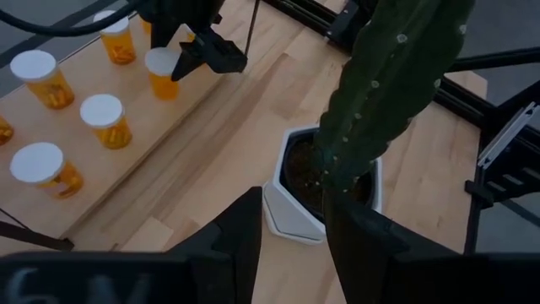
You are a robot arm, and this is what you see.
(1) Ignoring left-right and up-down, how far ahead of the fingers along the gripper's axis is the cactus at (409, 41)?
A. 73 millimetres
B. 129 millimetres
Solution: A.
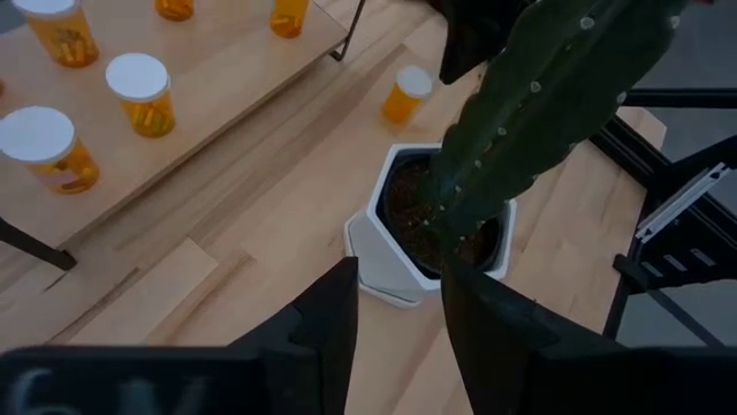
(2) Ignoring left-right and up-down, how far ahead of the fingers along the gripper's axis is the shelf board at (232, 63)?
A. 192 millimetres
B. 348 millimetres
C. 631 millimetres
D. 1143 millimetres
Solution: B.
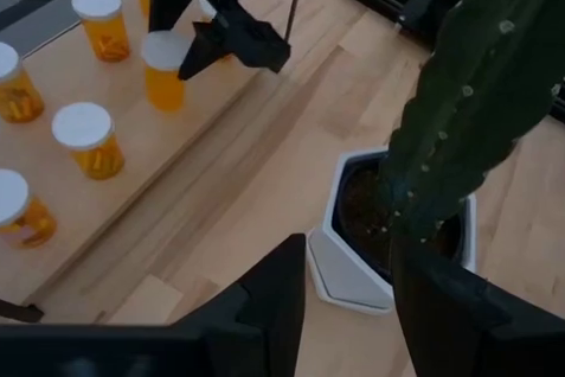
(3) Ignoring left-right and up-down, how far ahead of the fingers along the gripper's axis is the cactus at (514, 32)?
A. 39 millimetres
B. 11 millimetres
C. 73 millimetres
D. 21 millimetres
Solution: C.
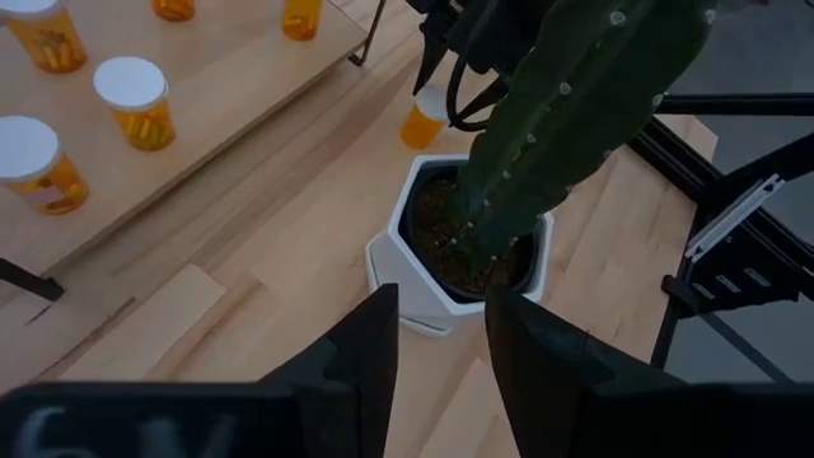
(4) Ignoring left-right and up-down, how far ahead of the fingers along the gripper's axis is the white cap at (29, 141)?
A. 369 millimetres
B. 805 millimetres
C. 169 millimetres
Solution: C.
